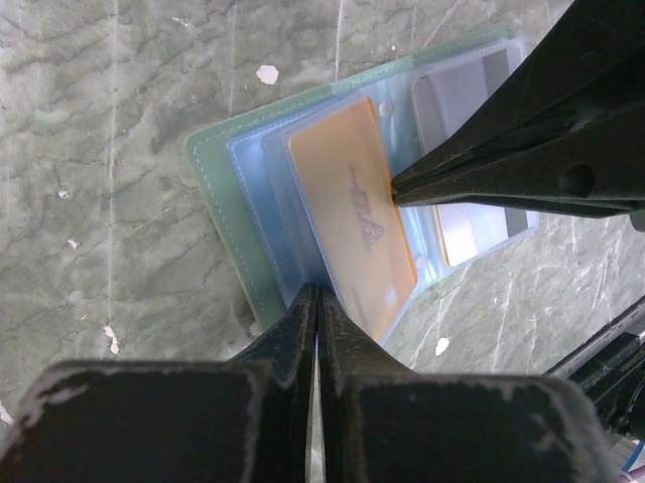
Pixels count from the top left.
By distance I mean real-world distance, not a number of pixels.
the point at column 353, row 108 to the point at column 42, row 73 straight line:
9.7 centimeters.
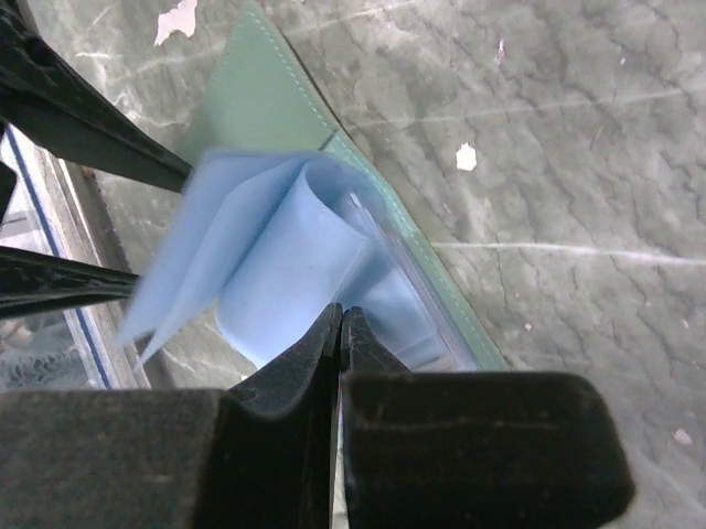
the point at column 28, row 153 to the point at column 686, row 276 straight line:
40.0 centimeters.
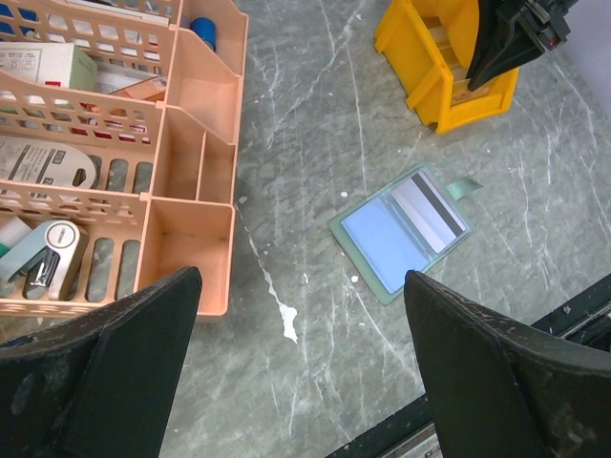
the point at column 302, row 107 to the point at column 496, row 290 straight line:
31.2 centimeters.
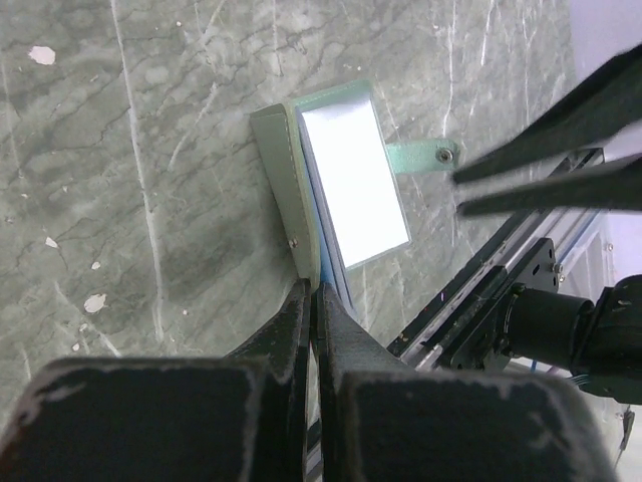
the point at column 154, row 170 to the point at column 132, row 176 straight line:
0.9 centimeters.
